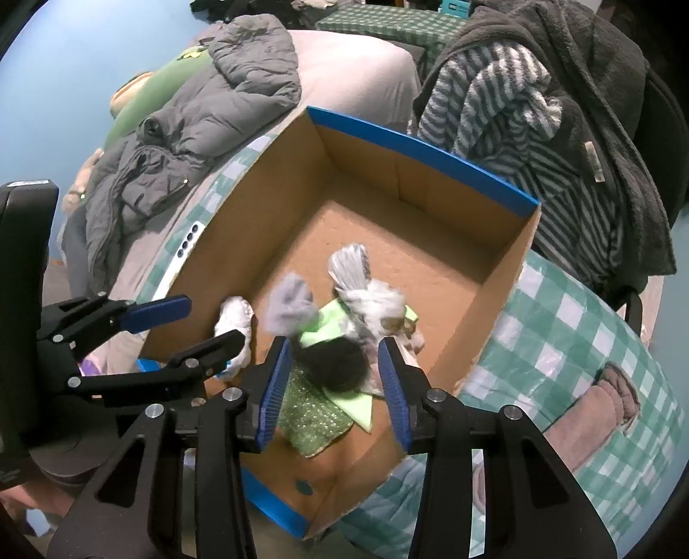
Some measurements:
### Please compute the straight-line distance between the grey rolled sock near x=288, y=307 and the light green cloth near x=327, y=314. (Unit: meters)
approx. 0.057 m

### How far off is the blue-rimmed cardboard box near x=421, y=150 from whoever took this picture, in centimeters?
approx. 18.1 cm

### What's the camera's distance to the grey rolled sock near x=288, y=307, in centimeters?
approx. 22.2 cm

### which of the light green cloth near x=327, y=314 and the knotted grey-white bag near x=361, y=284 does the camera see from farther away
the light green cloth

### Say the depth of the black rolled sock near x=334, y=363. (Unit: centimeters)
approx. 23.6 cm

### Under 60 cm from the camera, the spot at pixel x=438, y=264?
yes

